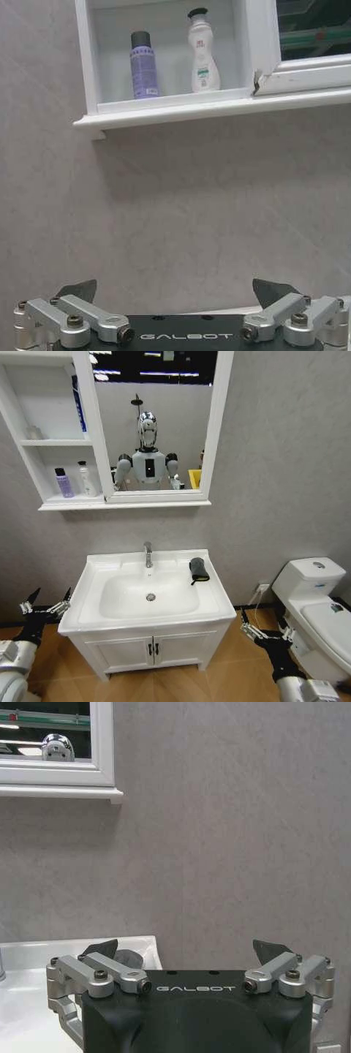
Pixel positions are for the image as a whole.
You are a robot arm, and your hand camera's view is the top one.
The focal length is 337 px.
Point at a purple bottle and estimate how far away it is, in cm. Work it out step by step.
Pixel: (144, 64)
Opposite edges: (139, 32), (147, 97)
Size in pixels = √((147 - 139)² + (97 - 32)²) = 65 px
Physical size ≈ 11.0 cm
Depth = focal length · physical size / size in pixels = 337 · 11.0 / 65 = 57.0 cm
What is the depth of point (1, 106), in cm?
66.2
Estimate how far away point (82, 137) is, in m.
0.648
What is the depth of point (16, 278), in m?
0.685
